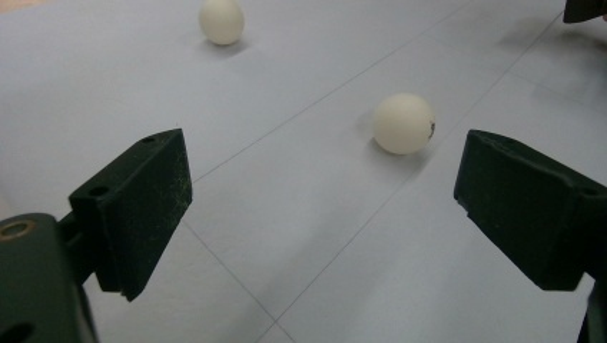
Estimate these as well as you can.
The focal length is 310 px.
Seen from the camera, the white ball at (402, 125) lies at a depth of 19.1 cm.
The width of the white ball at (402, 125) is 3.7 cm.
